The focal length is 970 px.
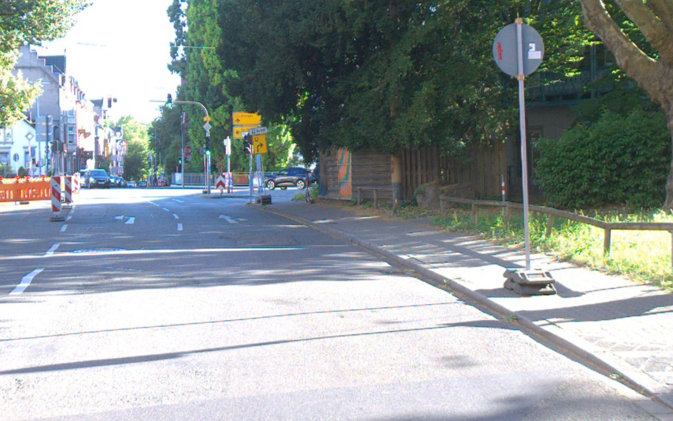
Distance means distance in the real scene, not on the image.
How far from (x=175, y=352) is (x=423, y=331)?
2176 mm

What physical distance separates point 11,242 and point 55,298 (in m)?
9.66

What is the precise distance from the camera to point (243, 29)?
121 feet

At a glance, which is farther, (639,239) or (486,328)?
(639,239)

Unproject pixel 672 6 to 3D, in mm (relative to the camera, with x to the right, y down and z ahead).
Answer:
(7546, -4354, 21785)

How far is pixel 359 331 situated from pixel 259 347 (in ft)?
3.60

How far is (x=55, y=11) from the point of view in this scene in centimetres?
3861

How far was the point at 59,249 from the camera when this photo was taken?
18.2 metres

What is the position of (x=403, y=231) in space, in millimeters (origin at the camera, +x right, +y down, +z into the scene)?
(1388, 413, 20308)

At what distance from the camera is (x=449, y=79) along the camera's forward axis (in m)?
27.3

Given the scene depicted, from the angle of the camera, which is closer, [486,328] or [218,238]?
[486,328]

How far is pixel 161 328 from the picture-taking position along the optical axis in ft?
30.0

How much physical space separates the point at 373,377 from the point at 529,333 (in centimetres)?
218

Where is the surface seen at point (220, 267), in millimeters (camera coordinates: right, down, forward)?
(-1728, 799, 14394)

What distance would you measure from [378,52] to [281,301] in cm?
1857

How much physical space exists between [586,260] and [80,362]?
26.6 feet

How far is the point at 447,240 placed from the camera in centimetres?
1739

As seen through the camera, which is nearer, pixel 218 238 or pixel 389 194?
pixel 218 238

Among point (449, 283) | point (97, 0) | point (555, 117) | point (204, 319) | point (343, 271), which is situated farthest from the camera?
point (97, 0)

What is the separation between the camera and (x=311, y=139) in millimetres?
38844

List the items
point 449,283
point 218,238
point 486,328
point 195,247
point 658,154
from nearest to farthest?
point 486,328
point 449,283
point 195,247
point 218,238
point 658,154

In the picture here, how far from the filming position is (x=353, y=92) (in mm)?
29258

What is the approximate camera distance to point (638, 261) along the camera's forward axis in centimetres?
1251
